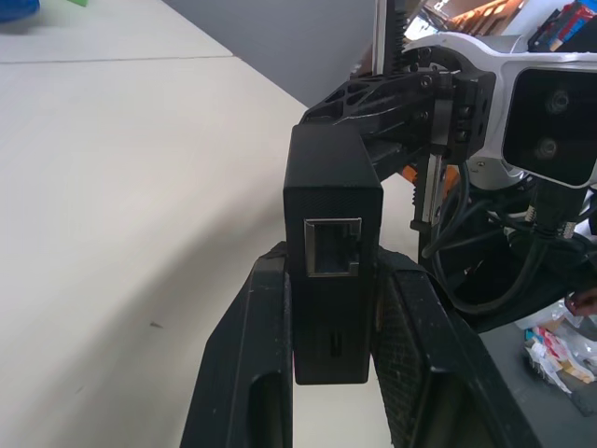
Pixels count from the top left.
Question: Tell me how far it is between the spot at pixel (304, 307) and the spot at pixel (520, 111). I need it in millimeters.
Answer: Looks like 124 millimeters.

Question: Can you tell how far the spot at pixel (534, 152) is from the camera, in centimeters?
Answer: It's roughly 14.4 centimeters from the lens.

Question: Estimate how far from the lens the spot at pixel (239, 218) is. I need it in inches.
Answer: It's about 11.6 inches away.

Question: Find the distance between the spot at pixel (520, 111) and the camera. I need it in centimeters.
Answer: 14.4 centimeters, roughly.

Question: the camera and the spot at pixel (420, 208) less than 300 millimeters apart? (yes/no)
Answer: Yes

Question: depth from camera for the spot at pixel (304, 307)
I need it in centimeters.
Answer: Roughly 8.3 centimeters.

